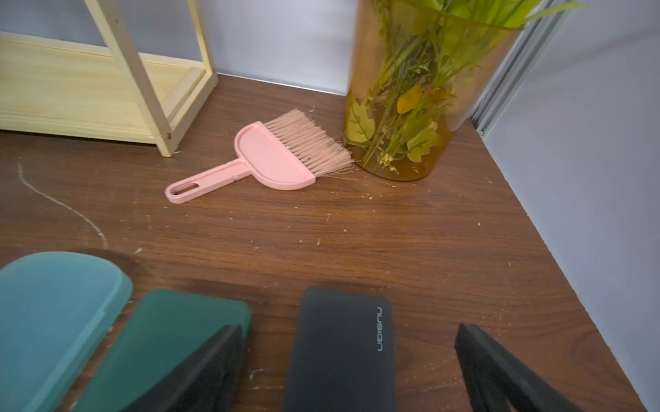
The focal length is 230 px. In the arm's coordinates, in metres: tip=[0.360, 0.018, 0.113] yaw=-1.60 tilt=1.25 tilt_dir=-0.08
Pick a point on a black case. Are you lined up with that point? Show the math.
Black case: pixel (342, 350)
Where the gripper would land if lowered vertically: (324, 378)
Gap right in the image ≈ 0.012 m
Gap up in the image ≈ 0.015 m
Image right, in the arm's axes = (cos(yaw), sin(yaw)) = (cos(-1.60), sin(-1.60)) = (-0.029, -1.000)
Image up, in the arm's axes = (-sin(yaw), cos(yaw)) = (1.000, -0.029)
Move = gap right * image right + gap up * image up = 0.012 * (-0.029, -1.000) + 0.015 * (1.000, -0.029) = (0.015, -0.012) m
New position = tip + move = (0.360, 0.018) + (0.015, -0.012) = (0.375, 0.006) m
Distance to move = sqrt(0.015^2 + (-0.012)^2) = 0.019 m
Lined up (within 0.02 m)? 0.019 < 0.02, so yes
